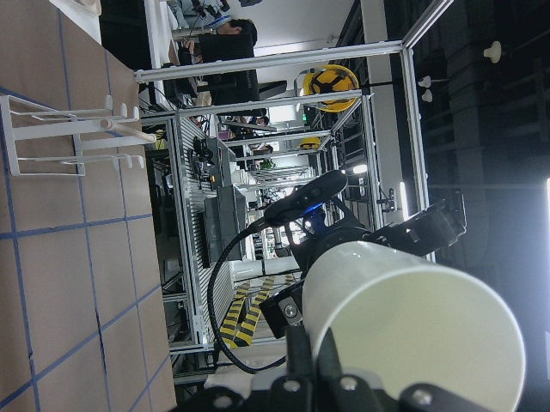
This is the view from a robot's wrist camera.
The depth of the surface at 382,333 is 20 cm.
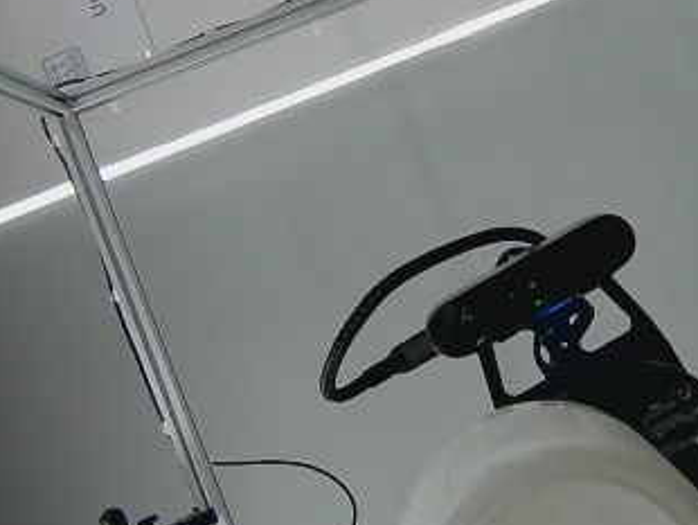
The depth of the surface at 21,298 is 262 cm.
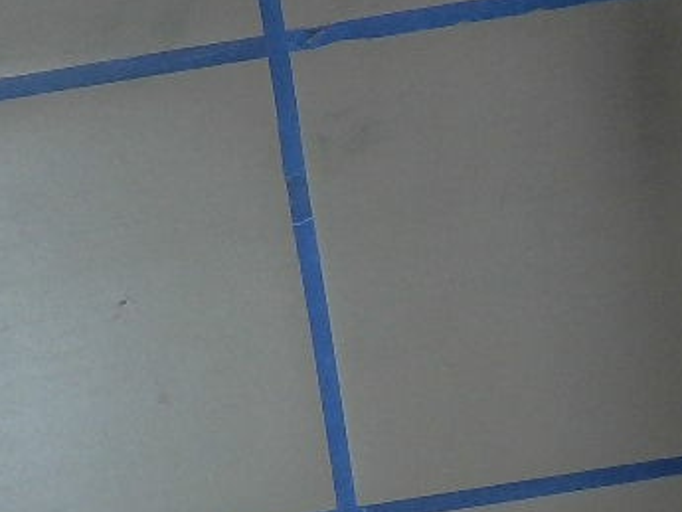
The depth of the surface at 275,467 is 47 cm.
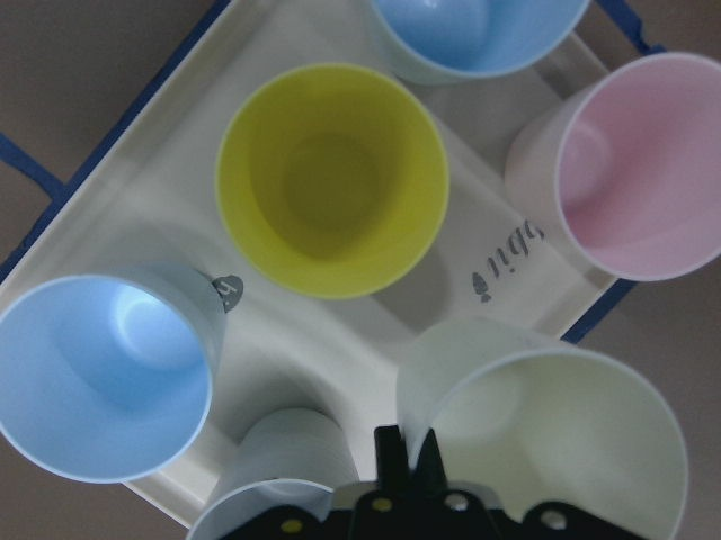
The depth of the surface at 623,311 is 31 cm.
